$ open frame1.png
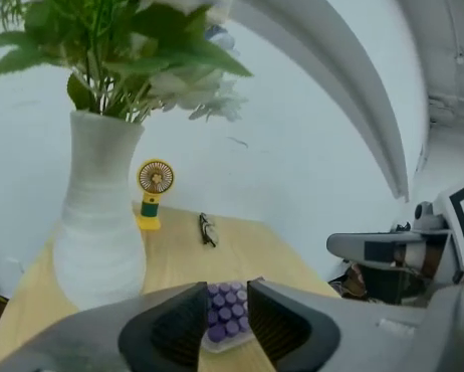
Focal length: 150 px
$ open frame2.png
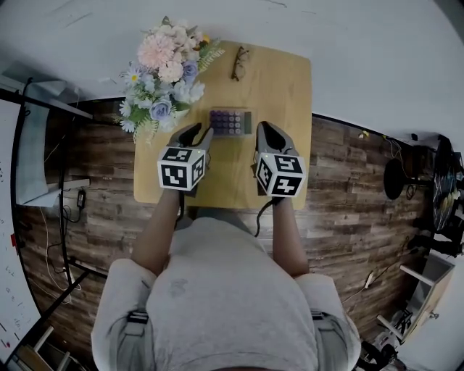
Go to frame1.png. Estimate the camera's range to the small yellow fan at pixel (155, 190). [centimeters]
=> 28.5 centimeters
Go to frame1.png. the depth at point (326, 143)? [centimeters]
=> 60.3 centimeters
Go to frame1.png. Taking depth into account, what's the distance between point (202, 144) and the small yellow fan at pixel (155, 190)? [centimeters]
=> 18.4 centimeters
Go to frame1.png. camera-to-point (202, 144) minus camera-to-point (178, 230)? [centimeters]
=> 7.6 centimeters
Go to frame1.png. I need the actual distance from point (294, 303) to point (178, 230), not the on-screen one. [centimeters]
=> 30.8 centimeters
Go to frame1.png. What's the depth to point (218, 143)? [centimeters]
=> 41.9 centimeters
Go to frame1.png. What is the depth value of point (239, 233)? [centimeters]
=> 41.8 centimeters
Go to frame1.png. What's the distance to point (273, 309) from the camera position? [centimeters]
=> 6.7 centimeters
